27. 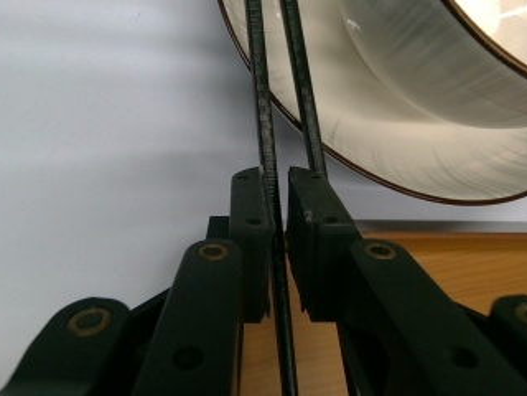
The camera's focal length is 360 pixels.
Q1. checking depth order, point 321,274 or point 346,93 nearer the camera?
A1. point 321,274

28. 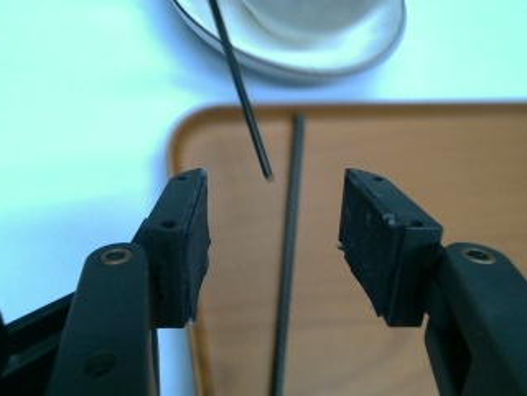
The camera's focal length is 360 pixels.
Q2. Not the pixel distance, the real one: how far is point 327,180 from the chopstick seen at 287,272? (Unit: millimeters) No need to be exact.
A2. 63

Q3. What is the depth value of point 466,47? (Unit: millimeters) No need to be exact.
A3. 318

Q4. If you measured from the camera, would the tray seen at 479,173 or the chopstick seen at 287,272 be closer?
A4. chopstick

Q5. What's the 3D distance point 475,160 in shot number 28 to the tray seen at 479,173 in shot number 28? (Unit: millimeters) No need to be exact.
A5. 11

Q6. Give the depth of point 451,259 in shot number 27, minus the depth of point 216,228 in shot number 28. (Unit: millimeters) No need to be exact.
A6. -35

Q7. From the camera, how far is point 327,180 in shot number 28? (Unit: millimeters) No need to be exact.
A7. 218

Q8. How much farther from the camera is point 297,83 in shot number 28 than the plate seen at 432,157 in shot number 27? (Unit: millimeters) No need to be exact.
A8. 98

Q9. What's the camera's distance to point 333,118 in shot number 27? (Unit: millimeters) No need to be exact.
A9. 147

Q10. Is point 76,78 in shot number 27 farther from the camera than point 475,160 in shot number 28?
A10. No

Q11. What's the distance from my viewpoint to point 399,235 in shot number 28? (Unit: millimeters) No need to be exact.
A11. 80

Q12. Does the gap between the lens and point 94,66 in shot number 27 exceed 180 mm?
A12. No

